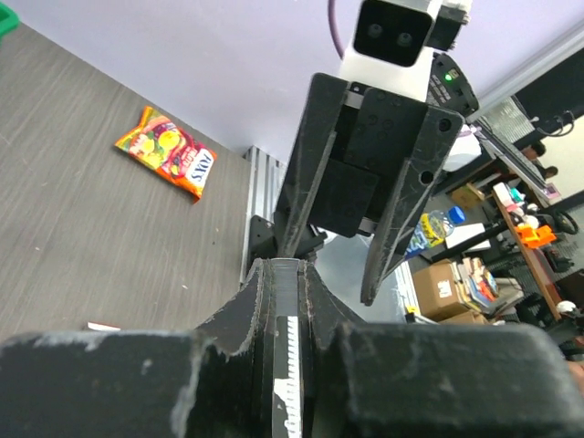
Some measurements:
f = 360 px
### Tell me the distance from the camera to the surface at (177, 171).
61.1 cm.

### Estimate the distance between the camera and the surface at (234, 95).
74.4 cm.

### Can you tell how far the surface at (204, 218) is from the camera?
63.0 cm.

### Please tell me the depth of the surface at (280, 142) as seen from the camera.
85.7 cm.

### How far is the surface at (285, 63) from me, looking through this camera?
69.8 cm.

